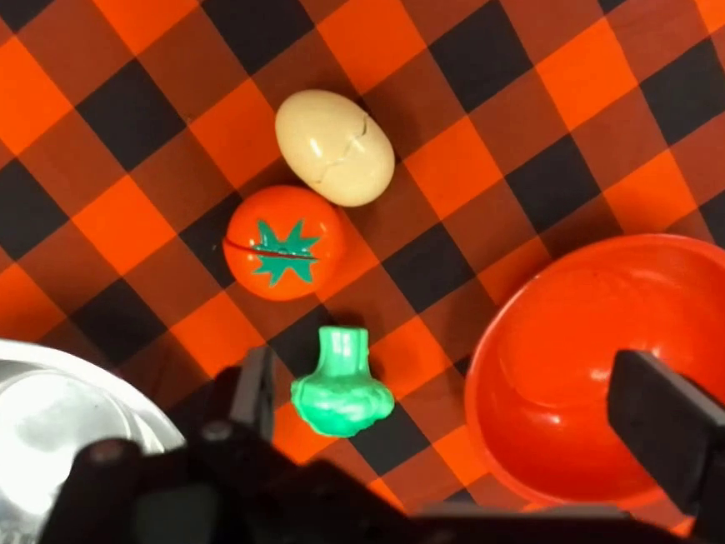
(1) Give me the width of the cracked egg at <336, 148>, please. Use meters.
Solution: 0.043 m
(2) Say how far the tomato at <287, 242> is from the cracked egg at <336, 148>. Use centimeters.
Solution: 4.9 cm
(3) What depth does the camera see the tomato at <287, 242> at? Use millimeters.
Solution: 289 mm
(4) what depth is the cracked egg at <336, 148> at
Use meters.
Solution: 0.283 m
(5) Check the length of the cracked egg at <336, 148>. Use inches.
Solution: 2.5 in
